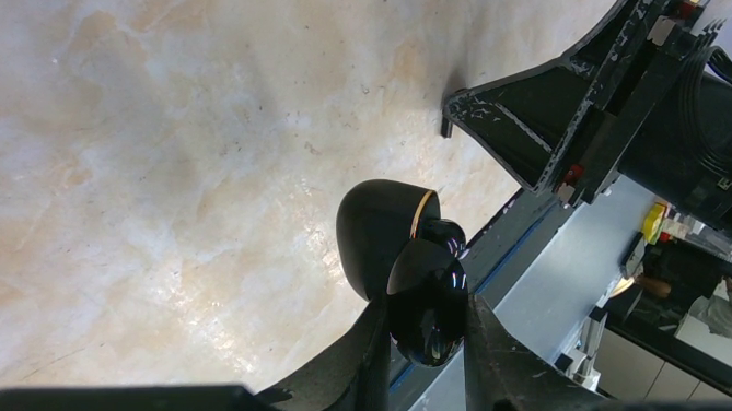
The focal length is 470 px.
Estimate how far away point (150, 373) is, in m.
0.205
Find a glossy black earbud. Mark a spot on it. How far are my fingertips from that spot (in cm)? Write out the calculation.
Where the fingertips would meet: pixel (430, 306), depth ≈ 14.9 cm
Glossy black earbud: pixel (427, 285), depth ≈ 13.0 cm
Ahead = object depth - fingertip depth = 13.0 - 14.9 = -1.9 cm
Right of the fingertips ≈ -0.1 cm
Down from the fingertips ≈ -0.8 cm
Total distance = √(ahead² + right² + down²) = √((-1.9)² + (-0.1)² + (-0.8)²) = 2.1 cm
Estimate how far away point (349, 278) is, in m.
0.150
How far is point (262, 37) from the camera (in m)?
0.176
